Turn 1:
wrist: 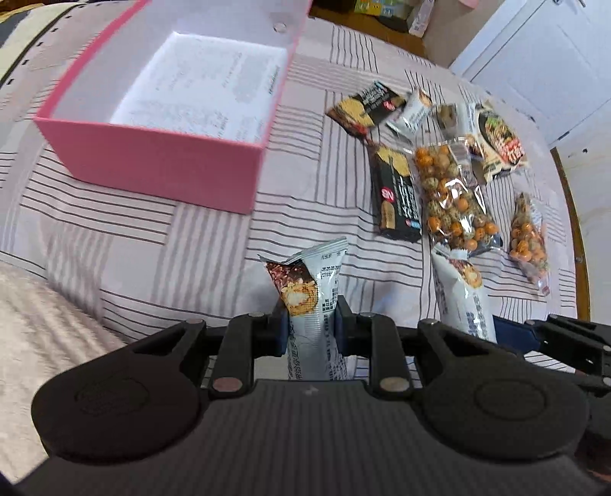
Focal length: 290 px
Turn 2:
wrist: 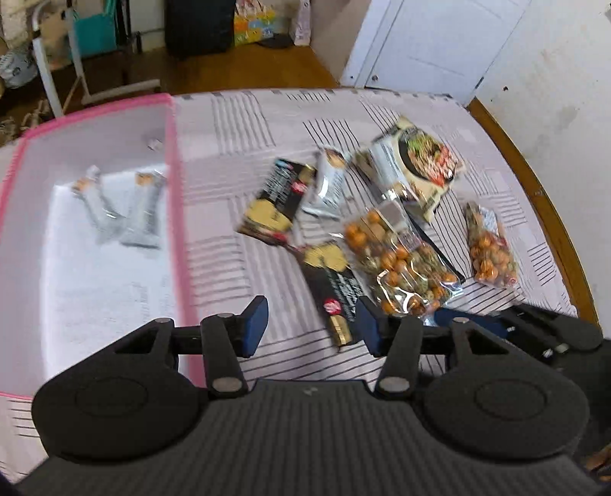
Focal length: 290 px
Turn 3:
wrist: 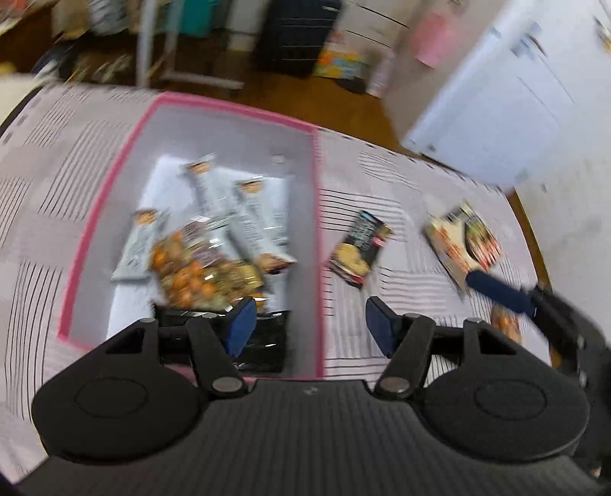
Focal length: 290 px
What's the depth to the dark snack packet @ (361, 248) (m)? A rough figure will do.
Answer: 0.39 m.
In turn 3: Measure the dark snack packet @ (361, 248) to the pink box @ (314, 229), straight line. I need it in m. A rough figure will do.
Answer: 0.14 m.
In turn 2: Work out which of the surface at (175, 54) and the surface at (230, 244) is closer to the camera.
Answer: The surface at (230, 244).
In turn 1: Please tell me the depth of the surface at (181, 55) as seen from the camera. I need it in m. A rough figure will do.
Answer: 0.32 m.
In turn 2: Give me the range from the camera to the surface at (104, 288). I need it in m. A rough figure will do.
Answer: 0.25 m.
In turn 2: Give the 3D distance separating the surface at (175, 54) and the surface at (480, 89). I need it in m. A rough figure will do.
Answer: 1.89 m.
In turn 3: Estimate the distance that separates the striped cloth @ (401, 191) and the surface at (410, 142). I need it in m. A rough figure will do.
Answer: 1.10 m.
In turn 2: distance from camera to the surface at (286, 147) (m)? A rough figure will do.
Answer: 0.39 m.
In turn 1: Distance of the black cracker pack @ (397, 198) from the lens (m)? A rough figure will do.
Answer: 0.30 m.
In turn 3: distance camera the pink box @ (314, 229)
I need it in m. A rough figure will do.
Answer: 0.27 m.
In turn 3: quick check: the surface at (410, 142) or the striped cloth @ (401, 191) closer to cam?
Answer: The striped cloth @ (401, 191).
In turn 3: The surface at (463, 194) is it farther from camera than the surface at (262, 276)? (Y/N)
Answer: Y.
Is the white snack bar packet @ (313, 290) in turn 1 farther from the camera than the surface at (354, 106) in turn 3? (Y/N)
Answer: N.
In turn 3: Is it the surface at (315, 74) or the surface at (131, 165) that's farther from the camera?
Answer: The surface at (315, 74).
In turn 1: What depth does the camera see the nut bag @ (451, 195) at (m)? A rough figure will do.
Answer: 0.30 m.
